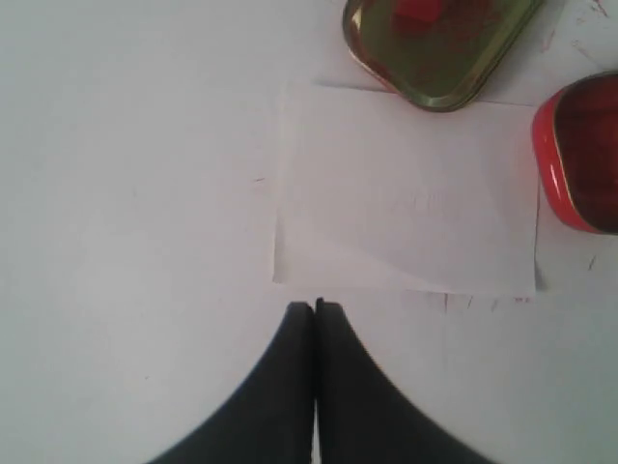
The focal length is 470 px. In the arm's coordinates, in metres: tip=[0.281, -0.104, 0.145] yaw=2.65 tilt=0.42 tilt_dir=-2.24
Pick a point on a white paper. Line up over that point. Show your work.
White paper: at (402, 197)
Going straight down, the gripper lands at: (289, 284)
Error right in the picture ≈ 0.060 m
Error up in the picture ≈ 0.047 m
Picture right, in the arm's axes = (cos(yaw), sin(yaw)) = (cos(2.65), sin(2.65)) = (-0.882, 0.472)
Picture up, in the arm's axes = (-sin(yaw), cos(yaw)) = (-0.472, -0.882)
Move = error right * picture right + error up * picture up = 0.060 * (-0.882, 0.472) + 0.047 * (-0.472, -0.882) = (-0.075, -0.013) m
Target = tip + move = (0.281, -0.104) + (-0.075, -0.013) = (0.206, -0.117) m
Distance to move = sqrt((-0.075)^2 + (-0.013)^2) = 0.076 m
Already lined up (within 0.02 m)? 0.076 >= 0.02, so no
